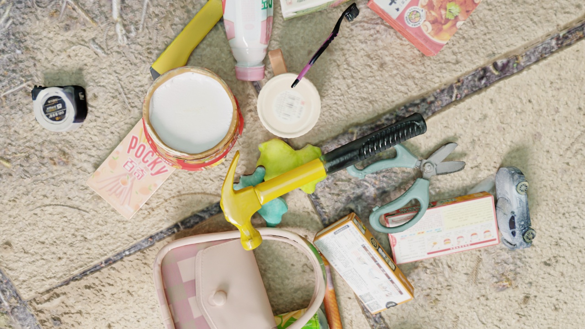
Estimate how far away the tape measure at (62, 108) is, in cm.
59.7
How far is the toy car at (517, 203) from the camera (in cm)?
59.7
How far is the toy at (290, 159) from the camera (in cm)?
60.6
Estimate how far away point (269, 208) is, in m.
0.593
